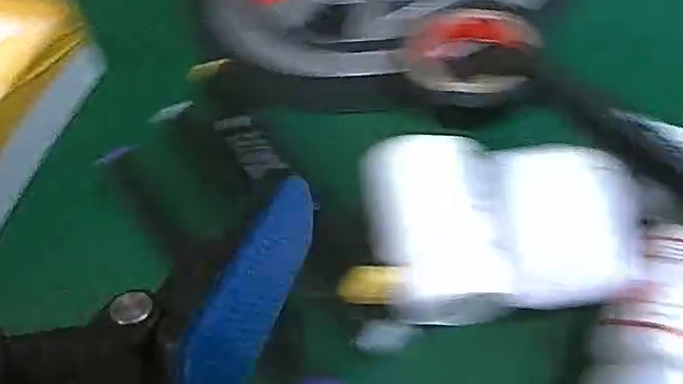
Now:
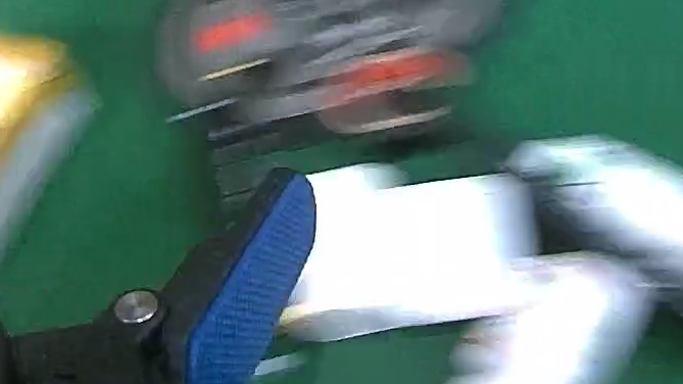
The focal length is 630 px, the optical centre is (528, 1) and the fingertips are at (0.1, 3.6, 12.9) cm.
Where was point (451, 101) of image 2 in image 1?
[525, 68]
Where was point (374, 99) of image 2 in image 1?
[444, 63]
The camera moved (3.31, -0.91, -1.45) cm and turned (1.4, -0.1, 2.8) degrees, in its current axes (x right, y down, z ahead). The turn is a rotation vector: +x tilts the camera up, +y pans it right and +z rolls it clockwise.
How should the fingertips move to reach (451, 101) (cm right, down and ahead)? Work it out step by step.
Match in image 1: (525, 68)
Lens distortion: small
Corrected for the turn = (525, 68) rotated by (-1.4, 0.1, -2.8) degrees = (530, 84)
Parallax in x = 530 - 451 = 79 px
Pixels from centre = 530 - 528 = 2 px
Depth = (focal length * move right - pixels from centre * move ahead) / parallax = (630 * 3.31 - 2 * (-1.45)) / 79 = (2085.3 - (-2.9)) / 79 = 2088.2 / 79 = 26.4 cm
Right of the camera = (x - centre x) * depth / focal length = (451 - 528) * 26.4 / 630 = -3.2 cm
Down from the camera = (y - centre y) * depth / focal length = (101 - 1) * 26.4 / 630 = 4.2 cm
From the fingertips = (right, down, depth) - fingertips = (-3.2, 4.2, 26.4) - (0.1, 3.6, 12.9) = (-3.3, 0.6, 13.5) cm
Between the fingers? no
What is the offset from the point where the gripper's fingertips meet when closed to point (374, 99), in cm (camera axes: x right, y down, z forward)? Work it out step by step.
Match in image 1: (444, 63)
Lens distortion: small
Corrected for the turn = (444, 63) rotated by (-1.4, 0.1, -2.8) degrees = (448, 83)
Parallax in x = 448 - 374 = 74 px
Pixels from centre = 448 - 528 = -80 px
Depth = (focal length * move right - pixels from centre * move ahead) / parallax = (630 * 3.31 - (-80) * (-1.45)) / 74 = (2085.3 - 116) / 74 = 1969.3 / 74 = 26.6 cm
Right of the camera: about -6.7 cm
Down from the camera: about 4.3 cm
From the fingertips = (right, down, depth) - fingertips = (-6.7, 4.3, 26.6) - (0.1, 3.6, 12.9) = (-6.8, 0.7, 13.7) cm
Between the fingers? no
